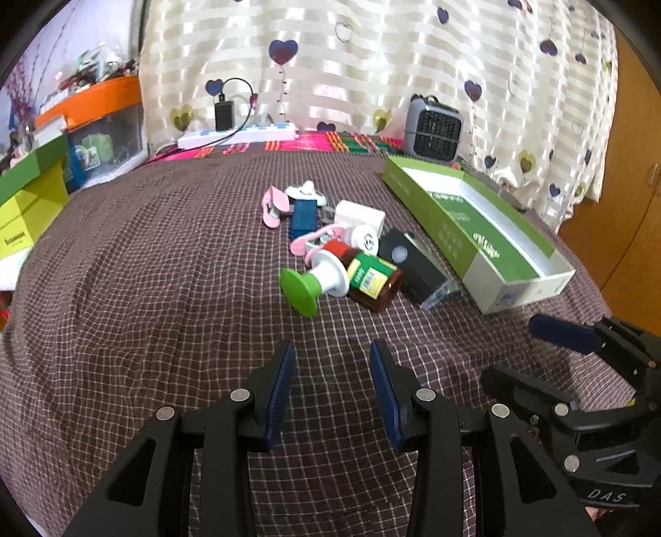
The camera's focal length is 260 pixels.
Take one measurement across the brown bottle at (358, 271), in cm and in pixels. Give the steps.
Actual size ≈ 2.6 cm
Edge pixels: (349, 289), (369, 254)
Apparent size = √((369 − 349)² + (289 − 254)²) = 40 px
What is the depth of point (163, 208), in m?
0.237
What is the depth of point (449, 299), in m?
0.181
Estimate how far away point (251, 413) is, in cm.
7.1
